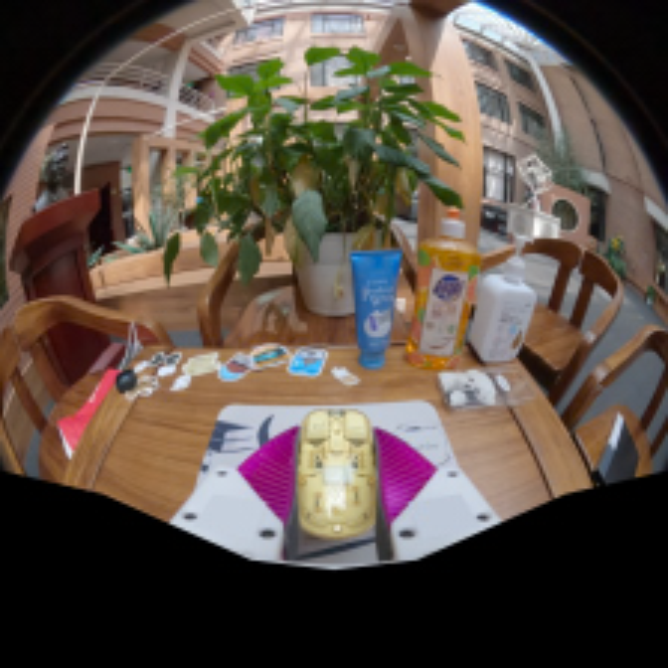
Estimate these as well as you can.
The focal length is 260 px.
What is the distance between the camera and the spot at [350, 541]? approximately 16.2 centimeters
What is the distance between the camera and the spot at [225, 478]? approximately 8.9 centimeters
What is the distance between the camera and the spot at [201, 418]? approximately 27.8 centimeters
What is the distance between the camera and the spot at [392, 126]? approximately 60.4 centimeters
